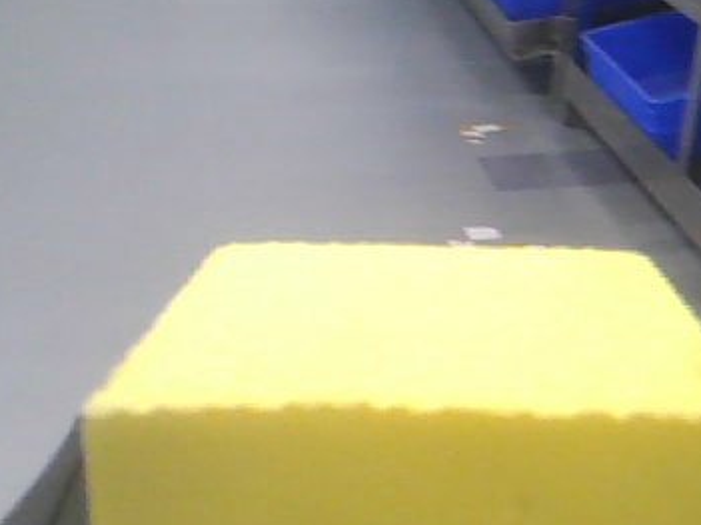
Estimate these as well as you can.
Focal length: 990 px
### The bright yellow rectangular foam block located at (428, 464) is how far from the camera (centimetres)? Return JSON.
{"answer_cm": 7.5}

### Could you check which is nearer to the camera, the surface at (302, 276) or the surface at (148, 160)? Return JSON.
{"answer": "surface at (302, 276)"}

### Give me the range from the camera to the surface at (670, 176). Measure in centimetres. Return JSON.
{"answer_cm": 196.4}

### How long would a straight line from the surface at (562, 476) to the bright yellow rectangular foam block located at (428, 464) be (centimetres)? Return JSON.
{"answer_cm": 1.0}

### Compute the depth of the surface at (562, 476) in camera coordinates. Measure in centimetres. Return JSON.
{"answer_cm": 7.5}

### Work out how far the surface at (676, 62) is from the camera's viewpoint. Measure in centimetres. Return JSON.
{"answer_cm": 235.1}

### Need the farther of the surface at (204, 174) and the surface at (362, 450) from the camera. Return JSON.
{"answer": "surface at (204, 174)"}

### Estimate the true distance between the surface at (204, 174) and the surface at (670, 176). Measure in centimetres. Return JSON.
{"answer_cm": 104.7}

